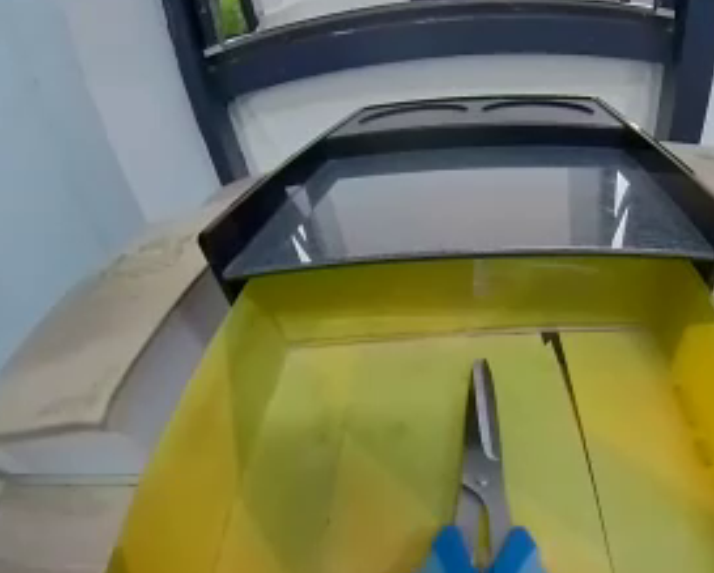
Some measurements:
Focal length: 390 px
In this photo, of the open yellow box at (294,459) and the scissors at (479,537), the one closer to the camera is the scissors.
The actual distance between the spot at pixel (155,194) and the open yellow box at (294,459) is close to 642 mm.
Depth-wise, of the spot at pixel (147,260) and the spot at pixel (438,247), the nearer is the spot at pixel (438,247).
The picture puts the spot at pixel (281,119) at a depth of 872 mm.
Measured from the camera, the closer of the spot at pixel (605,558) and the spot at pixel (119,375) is the spot at pixel (605,558).
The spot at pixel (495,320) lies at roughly 181 mm from the camera.
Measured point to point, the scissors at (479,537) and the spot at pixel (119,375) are 163 mm apart.
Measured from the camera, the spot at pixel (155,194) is 674 mm away.
